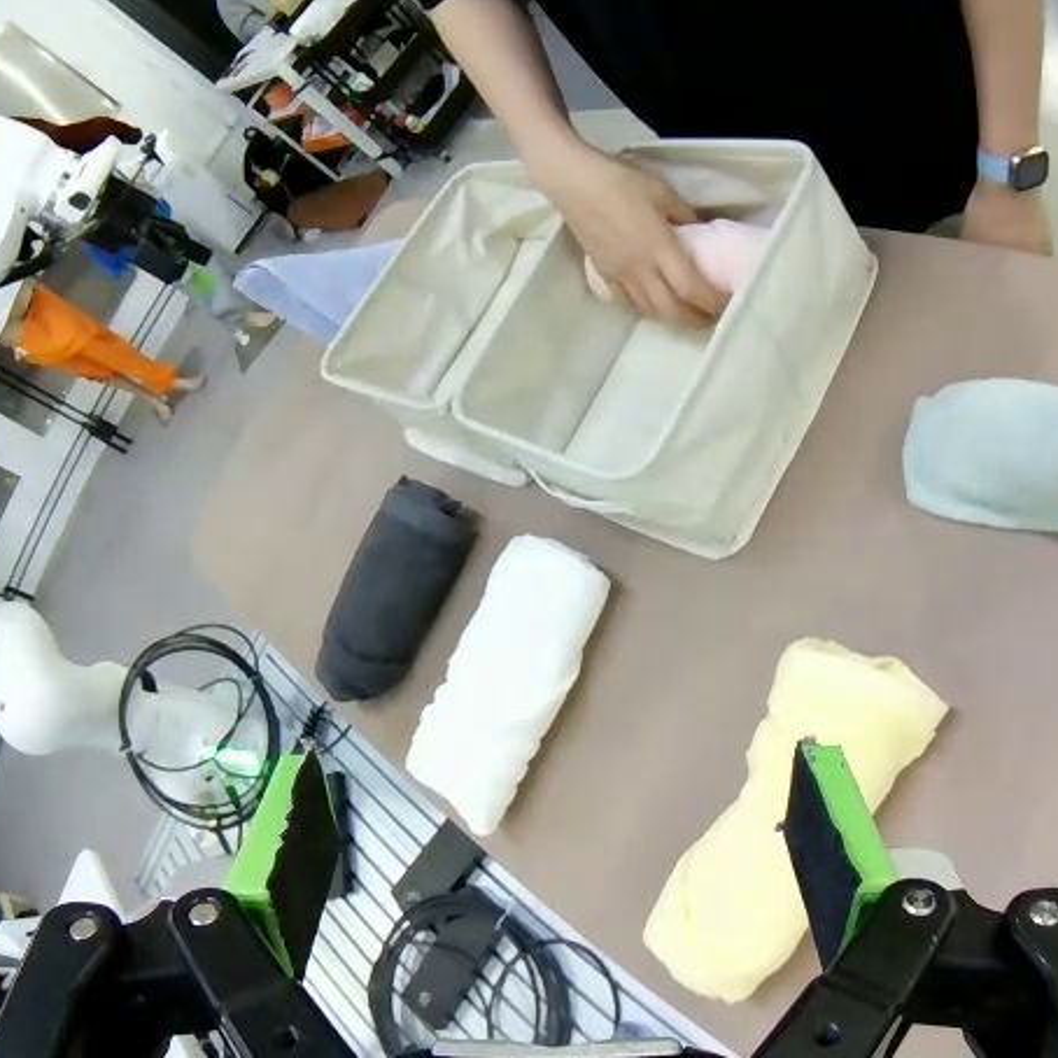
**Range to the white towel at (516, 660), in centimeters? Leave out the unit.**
60.9

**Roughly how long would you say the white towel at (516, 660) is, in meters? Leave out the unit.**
0.209

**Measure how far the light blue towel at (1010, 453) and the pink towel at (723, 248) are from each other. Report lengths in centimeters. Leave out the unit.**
25.6

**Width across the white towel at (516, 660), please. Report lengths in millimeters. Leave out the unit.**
90

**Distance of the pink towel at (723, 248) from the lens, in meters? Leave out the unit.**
0.574

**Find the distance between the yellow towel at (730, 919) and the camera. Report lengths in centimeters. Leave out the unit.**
44.0

